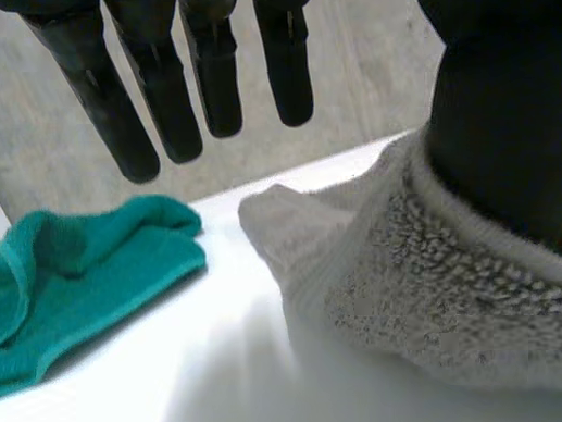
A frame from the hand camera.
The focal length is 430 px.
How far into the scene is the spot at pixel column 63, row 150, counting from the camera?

about 64.0 cm

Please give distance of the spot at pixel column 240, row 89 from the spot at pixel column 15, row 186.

about 36.9 cm

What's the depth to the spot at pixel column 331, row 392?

about 17.8 cm

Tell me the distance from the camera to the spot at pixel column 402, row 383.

about 16.9 cm

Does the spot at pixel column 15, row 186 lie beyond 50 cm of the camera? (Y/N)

Y

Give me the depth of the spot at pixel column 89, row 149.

about 64.3 cm

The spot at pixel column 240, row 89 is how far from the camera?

about 64.6 cm

